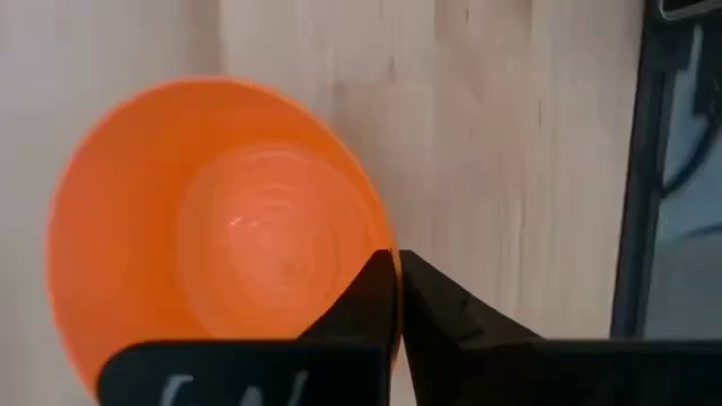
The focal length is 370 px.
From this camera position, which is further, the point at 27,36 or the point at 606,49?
the point at 606,49

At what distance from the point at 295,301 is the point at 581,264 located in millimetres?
161

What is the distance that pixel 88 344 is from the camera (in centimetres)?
11.5

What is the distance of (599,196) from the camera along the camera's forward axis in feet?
0.651

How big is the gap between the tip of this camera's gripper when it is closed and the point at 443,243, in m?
0.087

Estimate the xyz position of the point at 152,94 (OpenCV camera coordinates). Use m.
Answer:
(-0.063, -0.034, 0.108)

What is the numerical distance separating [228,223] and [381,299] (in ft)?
0.305

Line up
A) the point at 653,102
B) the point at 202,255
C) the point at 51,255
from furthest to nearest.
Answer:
the point at 653,102 > the point at 202,255 > the point at 51,255

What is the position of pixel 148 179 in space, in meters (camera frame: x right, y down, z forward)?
(-0.077, -0.010, 0.130)

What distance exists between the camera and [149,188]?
5.21 inches

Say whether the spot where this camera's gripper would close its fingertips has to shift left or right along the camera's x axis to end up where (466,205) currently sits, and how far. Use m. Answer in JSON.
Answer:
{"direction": "right", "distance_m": 0.043}

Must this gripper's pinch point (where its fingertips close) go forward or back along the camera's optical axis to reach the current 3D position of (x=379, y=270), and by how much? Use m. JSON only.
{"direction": "back", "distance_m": 0.020}

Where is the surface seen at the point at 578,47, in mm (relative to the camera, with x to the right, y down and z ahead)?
(108, -80, 183)

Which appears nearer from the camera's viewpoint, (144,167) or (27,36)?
(144,167)

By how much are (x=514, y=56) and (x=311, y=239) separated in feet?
0.438

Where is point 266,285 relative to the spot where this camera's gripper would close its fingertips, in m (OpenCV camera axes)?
(-0.050, 0.013, 0.039)

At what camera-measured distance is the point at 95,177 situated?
4.64 inches

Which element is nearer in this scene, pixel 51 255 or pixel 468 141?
pixel 51 255

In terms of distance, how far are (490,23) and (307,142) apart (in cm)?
11.2

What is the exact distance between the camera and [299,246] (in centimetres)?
14.6

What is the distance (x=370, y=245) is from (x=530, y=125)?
11.2 centimetres

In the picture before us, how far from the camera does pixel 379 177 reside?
180mm

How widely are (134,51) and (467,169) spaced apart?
0.162 metres

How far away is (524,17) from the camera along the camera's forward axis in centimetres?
17.7

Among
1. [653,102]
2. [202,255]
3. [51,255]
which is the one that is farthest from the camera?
[653,102]

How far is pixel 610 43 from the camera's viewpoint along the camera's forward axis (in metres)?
0.184

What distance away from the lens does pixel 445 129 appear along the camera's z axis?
0.592ft
